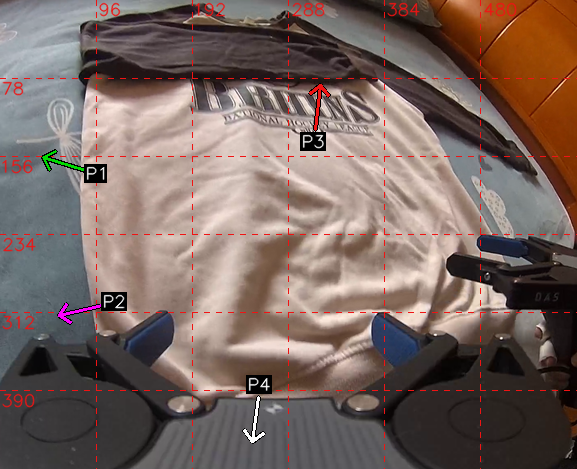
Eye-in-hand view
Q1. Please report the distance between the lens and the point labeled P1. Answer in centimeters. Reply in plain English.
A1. 18.1 cm or so.

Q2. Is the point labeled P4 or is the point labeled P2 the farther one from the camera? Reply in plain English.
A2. I'd go with the point labeled P2.

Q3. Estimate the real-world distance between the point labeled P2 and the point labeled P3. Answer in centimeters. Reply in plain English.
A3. approx 37.0 cm

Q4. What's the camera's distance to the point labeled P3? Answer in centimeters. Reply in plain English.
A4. Its depth is about 36.0 cm.

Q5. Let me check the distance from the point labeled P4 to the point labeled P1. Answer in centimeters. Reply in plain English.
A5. Approximately 25.3 cm.

